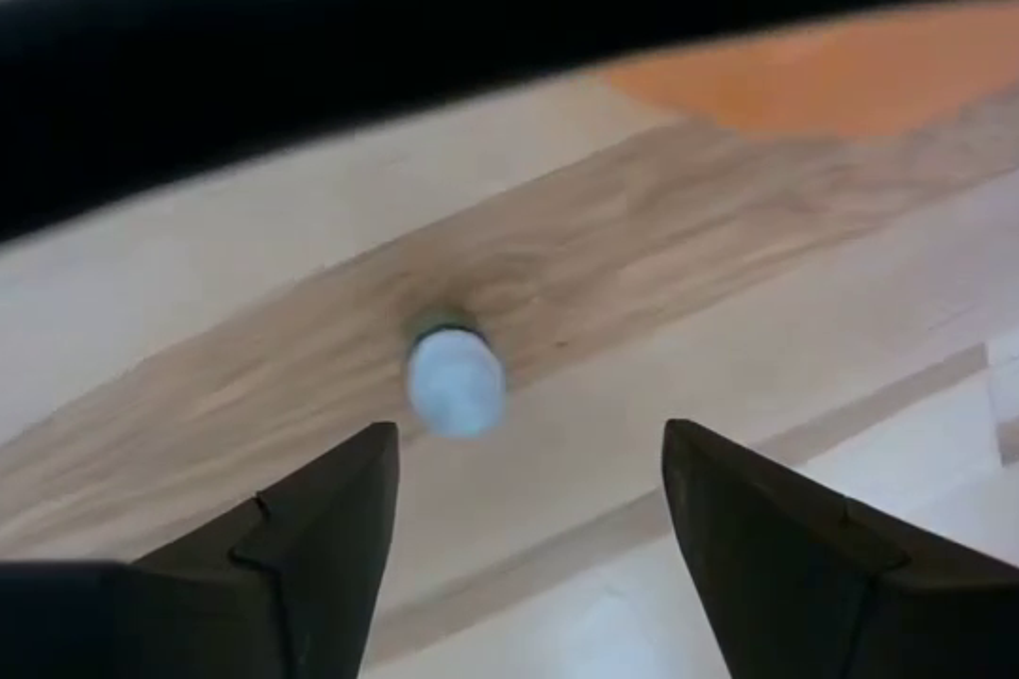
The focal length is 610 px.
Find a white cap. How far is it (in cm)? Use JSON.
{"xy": [457, 374], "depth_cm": 11.6}
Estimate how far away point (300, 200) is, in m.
0.139
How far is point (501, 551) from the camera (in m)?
0.172
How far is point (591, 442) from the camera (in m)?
0.166
